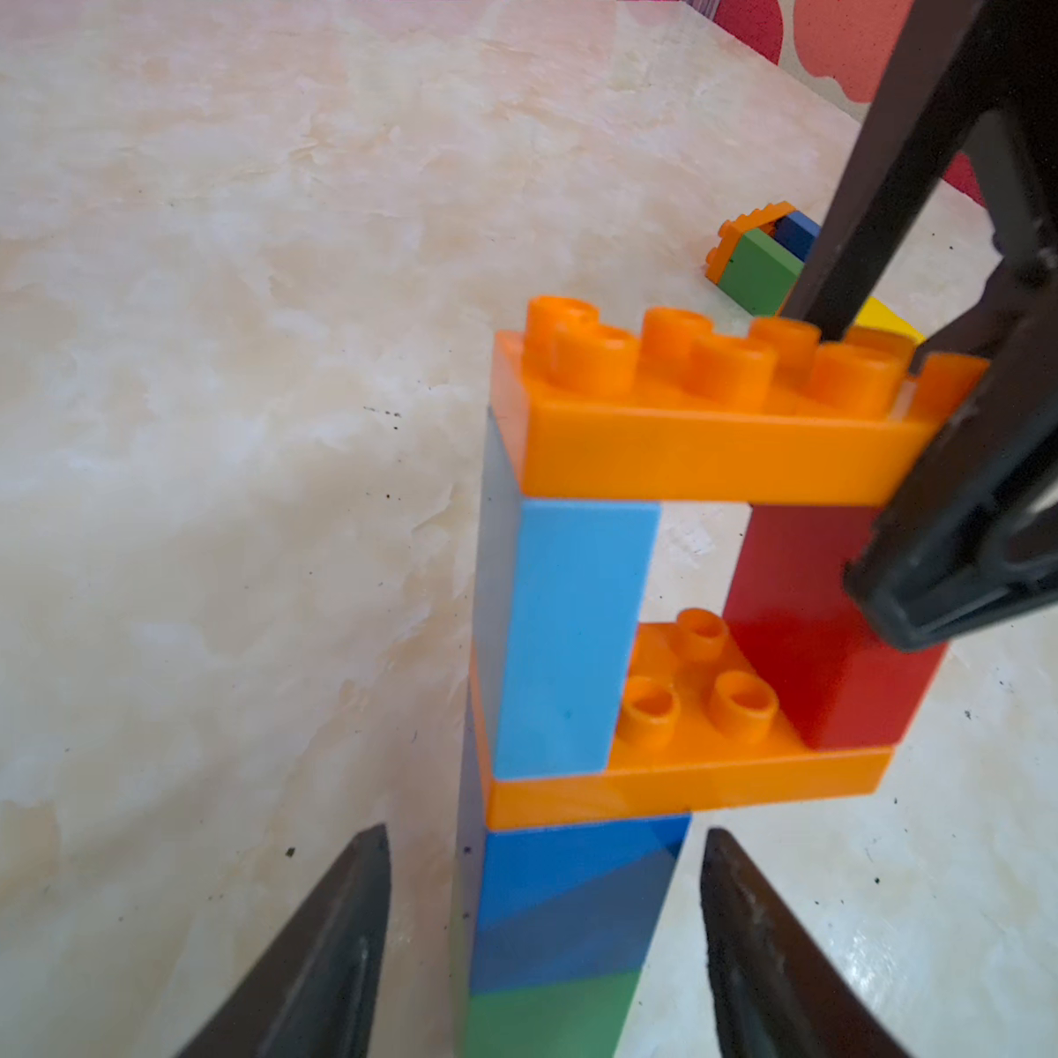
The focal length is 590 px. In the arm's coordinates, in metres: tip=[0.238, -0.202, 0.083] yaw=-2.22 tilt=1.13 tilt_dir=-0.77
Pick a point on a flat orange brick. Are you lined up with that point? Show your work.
Flat orange brick: pixel (680, 781)
Spot straight below the gripper: (545, 852)
Error right in the picture ≈ 0.010 m
Error up in the picture ≈ 0.004 m
Picture right, in the arm's axes = (cos(yaw), sin(yaw)) = (cos(-2.22), sin(-2.22)) = (-0.605, -0.797)
Picture up, in the arm's axes = (-sin(yaw), cos(yaw)) = (0.797, -0.605)
Move = error right · picture right + error up · picture up = 0.010 · (-0.605, -0.797) + 0.004 · (0.797, -0.605) = (-0.003, -0.010) m
Goal = tip + move = (0.238, -0.202) + (-0.003, -0.010) = (0.235, -0.212) m
Distance to move = √((-0.003)² + (-0.010)²) = 0.010 m
Lined up (within 0.02 m)? 0.010 < 0.02, so yes
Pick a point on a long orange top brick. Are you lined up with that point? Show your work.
Long orange top brick: pixel (710, 449)
Spot straight below the gripper: (545, 852)
Error right in the picture ≈ 0.002 m
Error up in the picture ≈ 0.024 m
Picture right, in the arm's axes = (cos(yaw), sin(yaw)) = (cos(-2.22), sin(-2.22)) = (-0.605, -0.797)
Picture up, in the arm's axes = (-sin(yaw), cos(yaw)) = (0.797, -0.605)
Move = error right · picture right + error up · picture up = 0.002 · (-0.605, -0.797) + 0.024 · (0.797, -0.605) = (0.018, -0.016) m
Goal = tip + move = (0.238, -0.202) + (0.018, -0.016) = (0.256, -0.218) m
Distance to move = √(0.018² + (-0.016)²) = 0.024 m
Lined up (within 0.02 m)? 0.024 ≥ 0.02, so no
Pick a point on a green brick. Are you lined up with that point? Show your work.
Green brick: pixel (760, 271)
Spot straight below the gripper: (545, 852)
Error right in the picture ≈ 0.137 m
Error up in the picture ≈ 0.283 m
Picture right, in the arm's axes = (cos(yaw), sin(yaw)) = (cos(-2.22), sin(-2.22)) = (-0.605, -0.797)
Picture up, in the arm's axes = (-sin(yaw), cos(yaw)) = (0.797, -0.605)
Move = error right · picture right + error up · picture up = 0.137 · (-0.605, -0.797) + 0.283 · (0.797, -0.605) = (0.143, -0.280) m
Goal = tip + move = (0.238, -0.202) + (0.143, -0.280) = (0.381, -0.482) m
Distance to move = √(0.143² + (-0.280)²) = 0.314 m
Lined up (within 0.02 m)? 0.314 ≥ 0.02, so no
